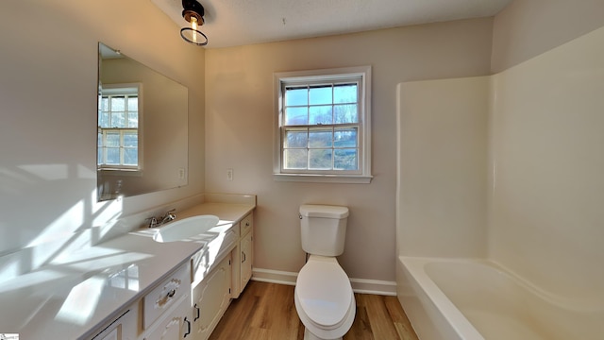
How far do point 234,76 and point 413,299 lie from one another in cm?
244

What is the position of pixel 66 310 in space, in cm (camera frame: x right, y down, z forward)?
(-72, 43, 60)

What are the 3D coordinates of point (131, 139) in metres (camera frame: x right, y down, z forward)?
(-1.11, -0.20, 1.26)

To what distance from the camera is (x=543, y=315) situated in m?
1.17

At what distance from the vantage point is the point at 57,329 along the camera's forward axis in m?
0.53

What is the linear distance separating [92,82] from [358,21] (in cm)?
186

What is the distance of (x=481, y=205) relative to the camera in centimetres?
157

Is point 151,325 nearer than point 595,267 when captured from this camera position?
Yes

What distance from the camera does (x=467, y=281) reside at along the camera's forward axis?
1485mm

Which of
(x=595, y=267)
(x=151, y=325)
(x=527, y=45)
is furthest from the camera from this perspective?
(x=527, y=45)

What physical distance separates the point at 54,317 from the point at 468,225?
7.63 feet

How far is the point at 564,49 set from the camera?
3.56 ft

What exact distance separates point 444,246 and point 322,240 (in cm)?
101

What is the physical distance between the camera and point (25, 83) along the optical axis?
81cm

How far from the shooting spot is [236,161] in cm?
197

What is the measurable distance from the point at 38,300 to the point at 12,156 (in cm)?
58

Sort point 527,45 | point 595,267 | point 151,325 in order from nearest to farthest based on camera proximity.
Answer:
1. point 151,325
2. point 595,267
3. point 527,45

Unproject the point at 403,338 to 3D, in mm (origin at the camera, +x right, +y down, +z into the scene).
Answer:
(705, 1171, 1351)

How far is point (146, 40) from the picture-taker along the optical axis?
4.50 ft

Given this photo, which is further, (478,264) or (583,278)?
(478,264)

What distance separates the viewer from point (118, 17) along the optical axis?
1186 mm

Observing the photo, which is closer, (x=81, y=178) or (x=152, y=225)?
(x=81, y=178)
